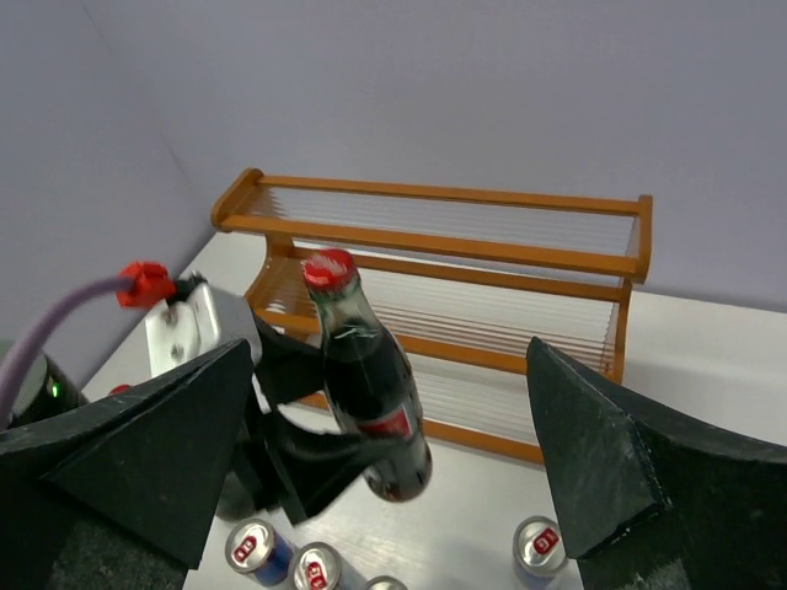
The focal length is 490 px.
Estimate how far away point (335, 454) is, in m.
0.278
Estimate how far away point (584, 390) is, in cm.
10.1
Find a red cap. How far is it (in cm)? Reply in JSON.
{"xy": [328, 269], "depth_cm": 23.6}
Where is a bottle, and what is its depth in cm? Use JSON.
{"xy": [370, 381], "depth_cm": 28.8}
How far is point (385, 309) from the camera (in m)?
0.818
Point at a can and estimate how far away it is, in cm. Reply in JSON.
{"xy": [258, 552], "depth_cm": 48.2}
